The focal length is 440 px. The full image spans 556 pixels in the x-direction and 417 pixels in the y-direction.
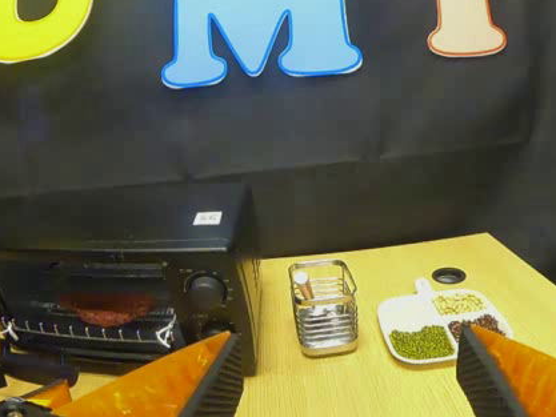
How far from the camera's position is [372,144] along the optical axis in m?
0.714

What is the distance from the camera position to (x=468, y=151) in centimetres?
71.8

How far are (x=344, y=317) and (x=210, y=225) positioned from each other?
0.195 meters

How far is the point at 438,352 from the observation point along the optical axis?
0.421 metres

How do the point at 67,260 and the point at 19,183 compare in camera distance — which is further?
the point at 19,183

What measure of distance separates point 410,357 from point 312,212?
381 mm

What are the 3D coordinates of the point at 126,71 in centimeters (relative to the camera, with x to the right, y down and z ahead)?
(-26.9, -25.7, 66.8)

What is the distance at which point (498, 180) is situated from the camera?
735 mm

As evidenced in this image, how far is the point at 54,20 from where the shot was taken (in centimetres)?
62.1

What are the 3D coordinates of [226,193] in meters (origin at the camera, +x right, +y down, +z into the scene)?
(-0.070, -0.021, 0.567)

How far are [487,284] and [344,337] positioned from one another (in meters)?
0.245

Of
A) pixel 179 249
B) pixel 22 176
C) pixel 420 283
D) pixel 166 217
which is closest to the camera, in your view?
pixel 179 249

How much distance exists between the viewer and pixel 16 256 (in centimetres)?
39.8

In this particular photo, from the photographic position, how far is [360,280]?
64.0cm

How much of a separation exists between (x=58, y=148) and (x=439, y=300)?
69.4 cm

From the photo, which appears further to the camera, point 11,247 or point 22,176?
point 22,176

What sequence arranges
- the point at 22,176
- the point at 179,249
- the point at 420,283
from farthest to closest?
the point at 22,176 → the point at 420,283 → the point at 179,249

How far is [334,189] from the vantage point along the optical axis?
0.737 m

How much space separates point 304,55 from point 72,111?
42.8cm

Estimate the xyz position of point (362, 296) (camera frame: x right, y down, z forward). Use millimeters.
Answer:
(117, 145, 594)

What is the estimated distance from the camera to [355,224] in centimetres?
75.7

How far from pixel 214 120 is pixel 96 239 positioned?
355mm
